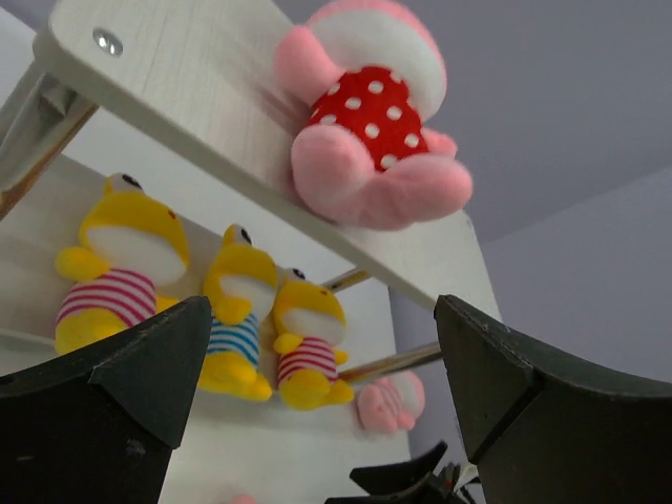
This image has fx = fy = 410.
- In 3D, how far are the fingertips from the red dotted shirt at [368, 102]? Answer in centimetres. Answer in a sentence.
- The red dotted shirt at [368, 102] sits 12.6 centimetres from the gripper's fingertips.
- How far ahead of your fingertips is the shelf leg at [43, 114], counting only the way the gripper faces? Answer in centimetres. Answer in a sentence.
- Depth-wise, along the approach, the shelf leg at [43, 114] lies in front of the fingers by 8.2 centimetres.
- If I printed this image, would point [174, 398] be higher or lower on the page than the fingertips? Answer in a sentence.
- In the image, point [174, 398] appears lower than the fingertips.
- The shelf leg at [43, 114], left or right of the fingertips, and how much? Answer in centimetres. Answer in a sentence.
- The left/right displacement of the shelf leg at [43, 114] relative to the tool tip is 12.5 centimetres left.
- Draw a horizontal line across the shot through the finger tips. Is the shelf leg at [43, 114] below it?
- No.
